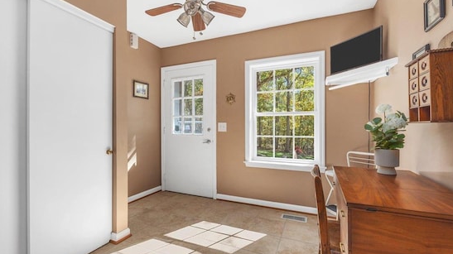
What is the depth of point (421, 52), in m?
1.473
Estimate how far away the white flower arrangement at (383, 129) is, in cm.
141.1
